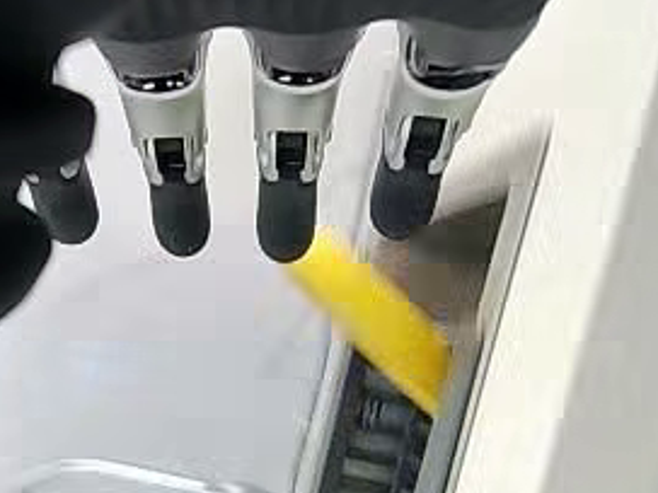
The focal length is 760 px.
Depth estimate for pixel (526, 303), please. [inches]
13.6
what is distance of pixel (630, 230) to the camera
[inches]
12.1
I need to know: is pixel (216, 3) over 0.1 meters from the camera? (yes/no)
no
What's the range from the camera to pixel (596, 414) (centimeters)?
30.6
